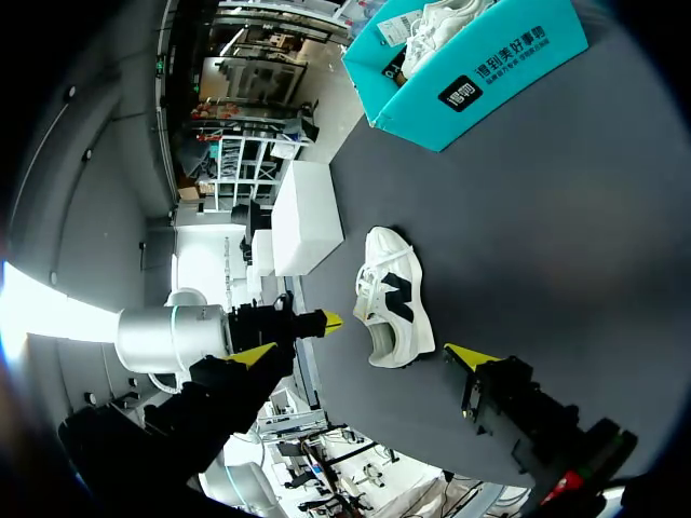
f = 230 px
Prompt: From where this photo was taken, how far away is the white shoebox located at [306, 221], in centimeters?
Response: 63.4 cm or so.

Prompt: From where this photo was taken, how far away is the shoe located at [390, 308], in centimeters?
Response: 39.5 cm or so.

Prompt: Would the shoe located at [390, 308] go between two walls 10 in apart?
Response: yes

